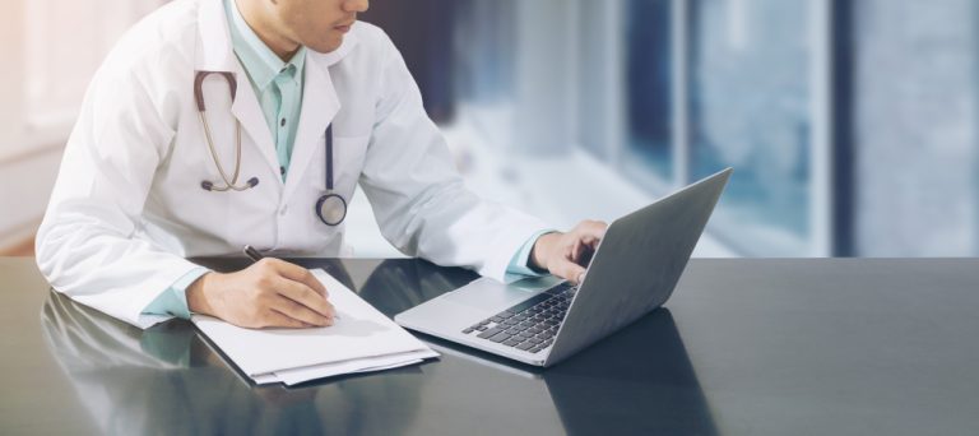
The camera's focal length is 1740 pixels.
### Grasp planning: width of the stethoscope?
Somewhere near 0.17 m.

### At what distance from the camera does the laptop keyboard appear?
It's about 2.06 m away.

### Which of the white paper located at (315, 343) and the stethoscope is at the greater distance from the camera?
I'd go with the stethoscope.

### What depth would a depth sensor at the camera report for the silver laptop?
It's roughly 1.91 m from the lens.

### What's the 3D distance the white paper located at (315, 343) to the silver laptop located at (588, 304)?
Straight line: 0.31 m.

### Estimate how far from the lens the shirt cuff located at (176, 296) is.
Somewhere near 2.09 m.

